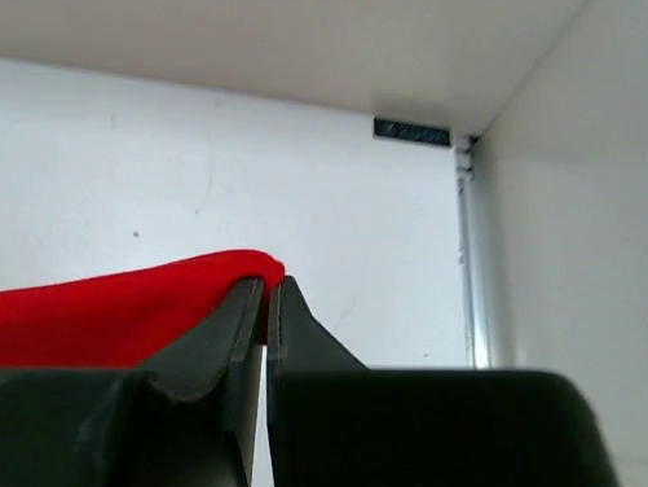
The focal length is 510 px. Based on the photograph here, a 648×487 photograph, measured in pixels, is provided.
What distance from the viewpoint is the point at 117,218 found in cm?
56.5

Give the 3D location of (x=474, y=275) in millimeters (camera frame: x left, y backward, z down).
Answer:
(-186, -646, 39)

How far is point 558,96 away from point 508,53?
77mm

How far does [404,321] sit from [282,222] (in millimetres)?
182

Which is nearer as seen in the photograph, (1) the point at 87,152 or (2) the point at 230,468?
(2) the point at 230,468

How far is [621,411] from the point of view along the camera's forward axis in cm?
44.9

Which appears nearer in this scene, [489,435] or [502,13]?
[489,435]

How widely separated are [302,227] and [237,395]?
1.710 ft

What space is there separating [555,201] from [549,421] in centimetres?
57.6

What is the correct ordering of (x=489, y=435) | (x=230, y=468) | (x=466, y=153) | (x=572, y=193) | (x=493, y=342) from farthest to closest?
(x=466, y=153) > (x=493, y=342) > (x=572, y=193) > (x=230, y=468) > (x=489, y=435)

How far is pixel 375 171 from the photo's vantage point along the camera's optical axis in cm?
65.8

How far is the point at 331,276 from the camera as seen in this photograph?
0.591 metres

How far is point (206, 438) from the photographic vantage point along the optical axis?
6.0 cm

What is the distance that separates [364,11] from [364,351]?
366mm

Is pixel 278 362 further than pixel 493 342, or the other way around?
pixel 493 342

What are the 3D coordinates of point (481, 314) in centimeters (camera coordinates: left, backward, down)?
(-19.0, -62.8, 8.5)

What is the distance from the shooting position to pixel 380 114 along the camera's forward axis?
691 mm

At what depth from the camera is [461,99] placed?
662mm

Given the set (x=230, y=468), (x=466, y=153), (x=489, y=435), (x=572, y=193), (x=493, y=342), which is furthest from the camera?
(x=466, y=153)

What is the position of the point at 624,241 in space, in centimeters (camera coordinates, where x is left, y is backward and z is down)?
(-26.4, -46.1, -0.2)

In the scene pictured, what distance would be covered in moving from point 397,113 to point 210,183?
0.890ft

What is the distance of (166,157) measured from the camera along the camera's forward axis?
0.606 m

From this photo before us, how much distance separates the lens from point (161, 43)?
56.8 centimetres
